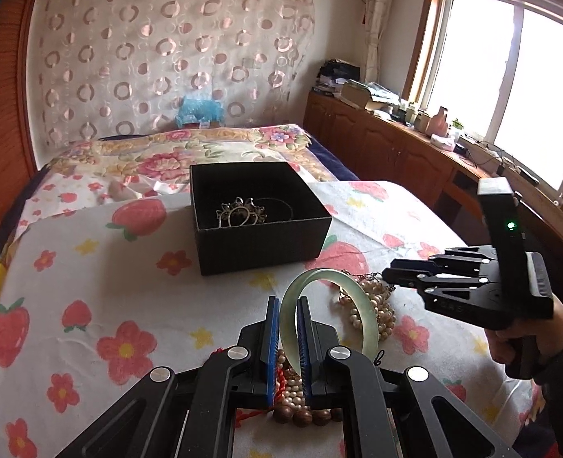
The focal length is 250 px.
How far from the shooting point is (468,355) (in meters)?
0.188

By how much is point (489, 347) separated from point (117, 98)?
2.228 m

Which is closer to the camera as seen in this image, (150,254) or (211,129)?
(150,254)

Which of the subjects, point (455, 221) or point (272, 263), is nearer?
point (272, 263)

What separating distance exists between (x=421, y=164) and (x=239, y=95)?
58.83 inches

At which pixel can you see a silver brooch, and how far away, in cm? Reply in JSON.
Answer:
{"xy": [241, 214], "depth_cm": 29.0}

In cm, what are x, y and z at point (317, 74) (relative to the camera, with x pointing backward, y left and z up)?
(-198.8, -31.9, 142.6)

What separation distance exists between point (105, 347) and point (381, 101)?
1904 millimetres

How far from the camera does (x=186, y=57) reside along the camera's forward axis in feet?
4.898

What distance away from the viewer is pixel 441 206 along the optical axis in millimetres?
1244

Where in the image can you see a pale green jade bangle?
(364, 307)

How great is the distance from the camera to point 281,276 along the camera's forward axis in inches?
9.65

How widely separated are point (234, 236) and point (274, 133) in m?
1.298

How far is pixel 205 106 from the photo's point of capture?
1776 mm

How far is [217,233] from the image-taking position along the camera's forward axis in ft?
0.655

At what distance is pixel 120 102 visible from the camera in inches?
57.21

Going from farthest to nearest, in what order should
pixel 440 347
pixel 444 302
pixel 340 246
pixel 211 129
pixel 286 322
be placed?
pixel 211 129 → pixel 340 246 → pixel 440 347 → pixel 444 302 → pixel 286 322

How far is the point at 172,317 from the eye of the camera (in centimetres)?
18.8

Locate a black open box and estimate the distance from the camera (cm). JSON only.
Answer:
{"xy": [260, 233], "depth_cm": 21.6}

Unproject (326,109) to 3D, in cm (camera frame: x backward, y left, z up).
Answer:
(-193.4, -37.2, 101.4)
